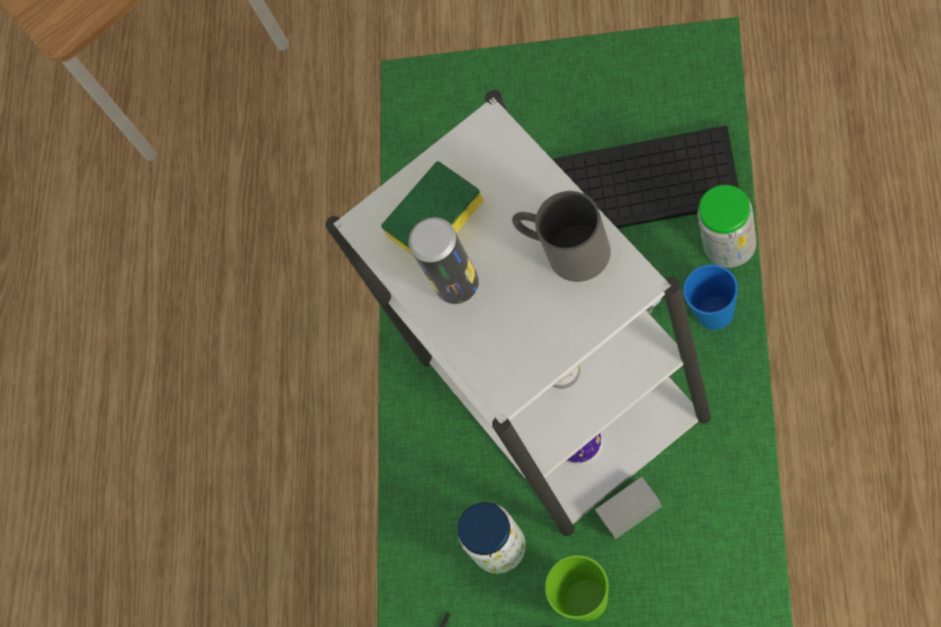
- direct distance the sponge at (x=433, y=201)–the block at (x=628, y=507): 0.6 meters.
- the cup at (x=712, y=295) distance from lens: 2.3 meters.
- pixel (x=631, y=267) camera distance: 1.9 meters.
- deeper object, the block at (x=628, y=507) vs the sponge at (x=433, y=201): The block.
- farther from camera (pixel (x=445, y=112) vs pixel (x=536, y=151)): Pixel (x=445, y=112).
- pixel (x=555, y=605) depth estimate: 2.2 meters.
- pixel (x=562, y=566) z distance from camera: 2.2 meters.
- viewer distance to pixel (x=25, y=395): 3.4 meters.
